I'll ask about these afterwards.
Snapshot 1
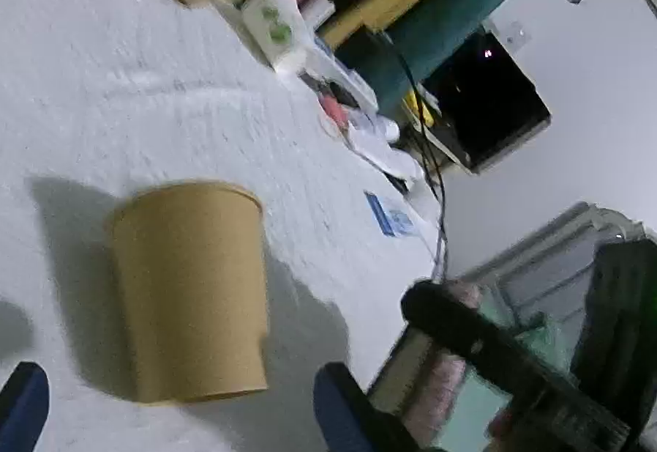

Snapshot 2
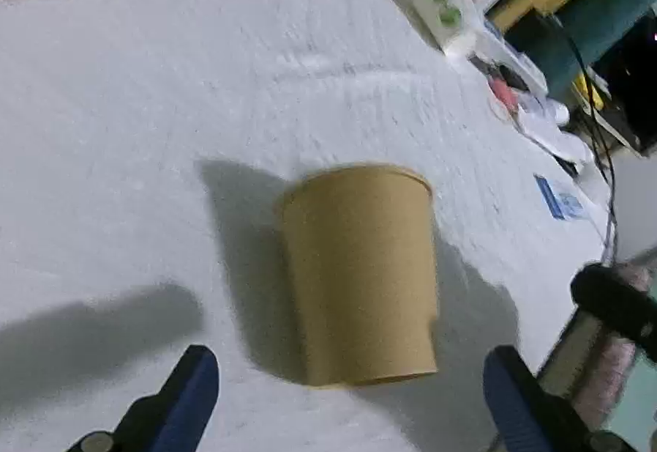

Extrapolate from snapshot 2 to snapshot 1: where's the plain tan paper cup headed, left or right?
Left.
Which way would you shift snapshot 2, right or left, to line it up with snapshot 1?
Left.
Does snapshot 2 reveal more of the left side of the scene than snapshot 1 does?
Yes.
